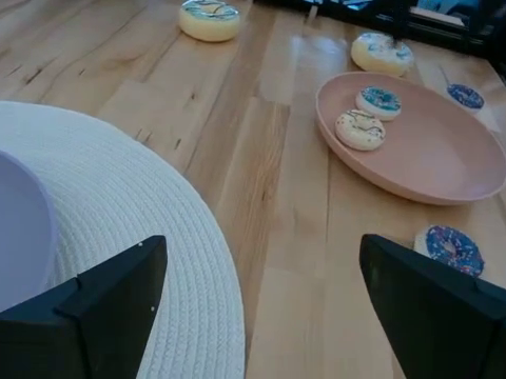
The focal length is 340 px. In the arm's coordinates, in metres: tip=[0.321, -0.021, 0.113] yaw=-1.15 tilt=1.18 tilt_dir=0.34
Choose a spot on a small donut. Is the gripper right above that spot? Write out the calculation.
Small donut: pixel (442, 243)
Where the gripper would land: (216, 371)
Gap right in the picture ≈ 0.162 m
Gap up in the picture ≈ 0.093 m
Picture right, in the arm's axes = (cos(yaw), sin(yaw)) = (cos(-1.15), sin(-1.15)) = (0.408, -0.913)
Picture up, in the arm's axes = (-sin(yaw), cos(yaw)) = (0.913, 0.408)
Move = gap right * picture right + gap up * picture up = 0.162 * (0.408, -0.913) + 0.093 * (0.913, 0.408) = (0.151, -0.110) m
Target = tip + move = (0.321, -0.021) + (0.151, -0.110) = (0.472, -0.131) m
Length of the move = sqrt(0.151^2 + (-0.110)^2) = 0.187 m
Lined up (within 0.02 m)? 0.187 >= 0.02, so no
